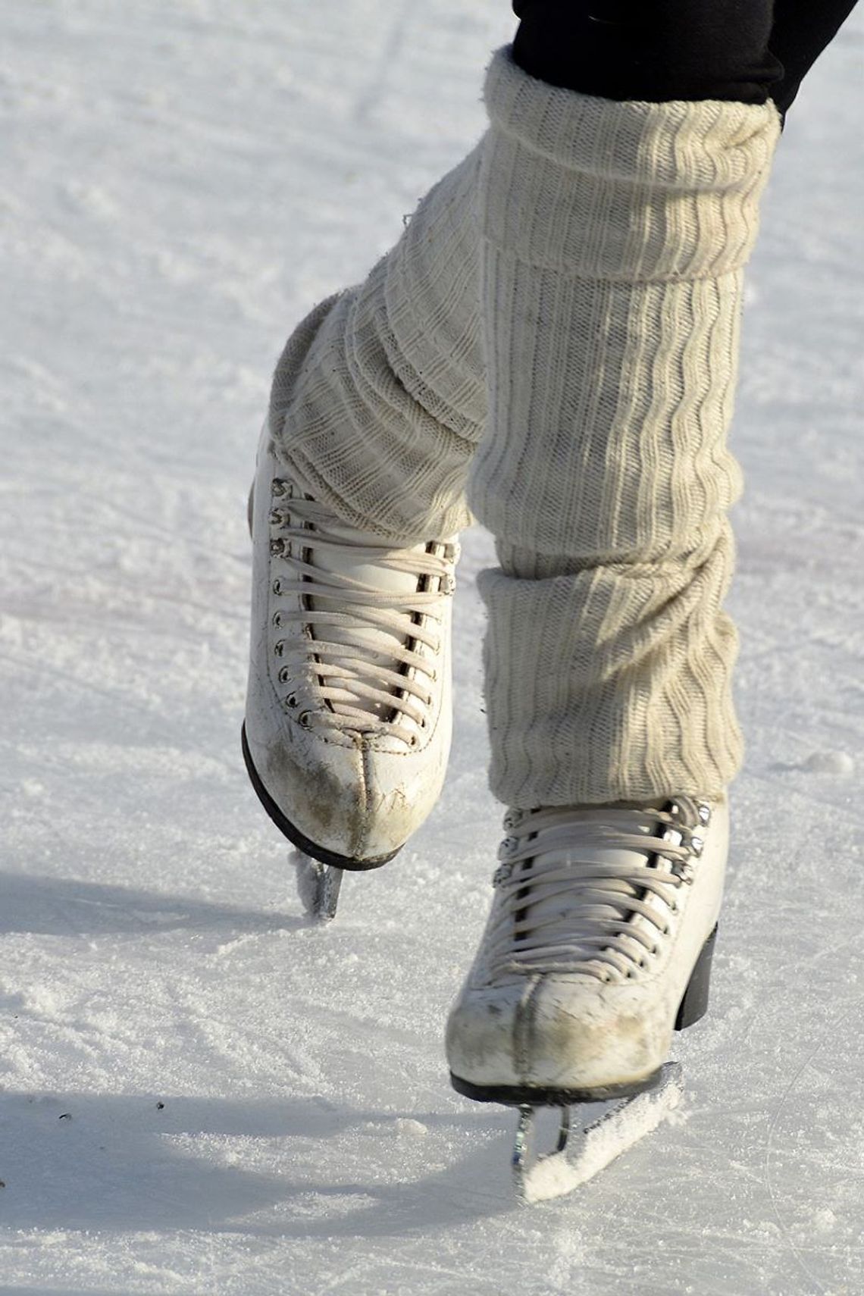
- What would a ruler say the folded cuff of leg warmer near [621, 180] is, lengthwise? Measure in metres. Tell me briefly.
- 0.13 metres.
- Looking at this photo, is the folded cuff of leg warmer near [621, 180] or the white figure skate near [345, 680] farther from where the picture was taken? Tell me briefly.
- The white figure skate.
- How long would a straight line from the folded cuff of leg warmer near [621, 180] to the boot sole near [600, 1091] be? Measure in metres. Tell me briefly.
- Approximately 0.43 metres.
